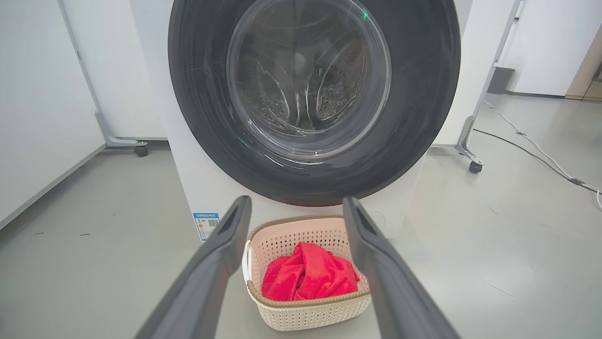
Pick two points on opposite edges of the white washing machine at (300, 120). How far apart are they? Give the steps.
True span ≈ 50.6 cm
Opposite edges: (162, 120), (444, 120)
Apparent span = 444 − 162 = 282 px
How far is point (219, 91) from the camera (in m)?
0.428
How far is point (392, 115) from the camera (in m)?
0.401
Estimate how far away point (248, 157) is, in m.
0.469
